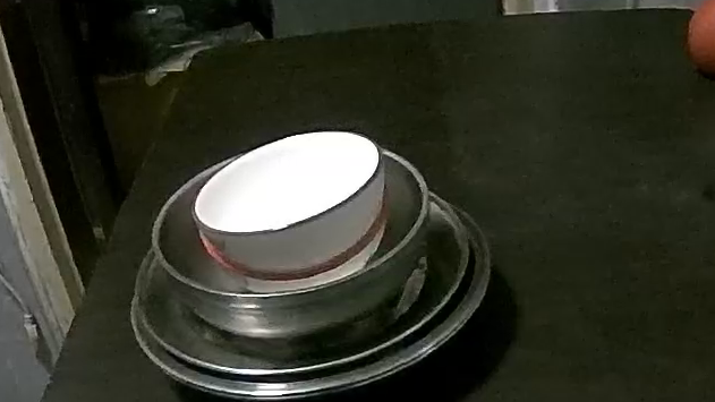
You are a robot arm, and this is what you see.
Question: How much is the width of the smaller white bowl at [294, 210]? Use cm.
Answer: 8.2 cm

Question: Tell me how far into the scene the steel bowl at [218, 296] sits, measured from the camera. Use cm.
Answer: 34.2 cm

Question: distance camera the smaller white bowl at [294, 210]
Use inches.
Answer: 13.8 in

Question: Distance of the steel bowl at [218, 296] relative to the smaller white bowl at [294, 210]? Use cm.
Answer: 4.8 cm

